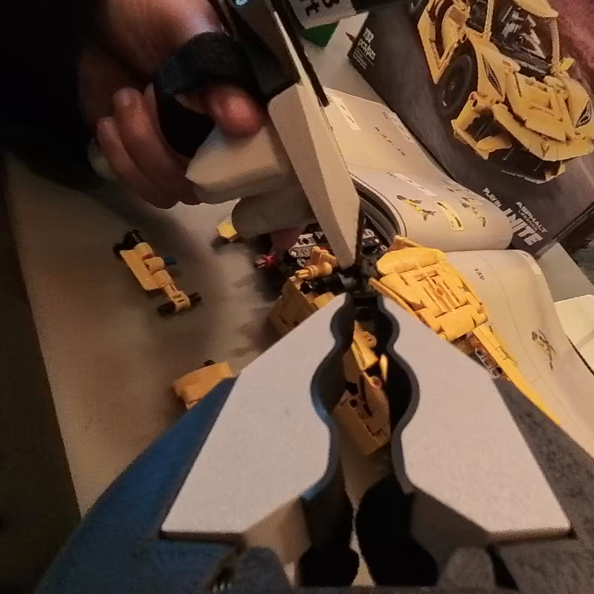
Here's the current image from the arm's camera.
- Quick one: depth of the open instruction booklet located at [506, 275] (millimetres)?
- 363 mm.
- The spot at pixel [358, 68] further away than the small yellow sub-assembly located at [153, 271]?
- Yes.
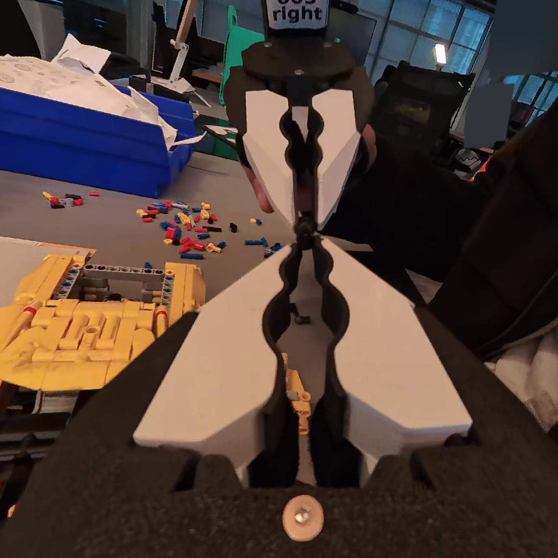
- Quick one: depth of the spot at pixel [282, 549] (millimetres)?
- 47 mm.
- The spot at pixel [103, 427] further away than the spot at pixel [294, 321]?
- No.
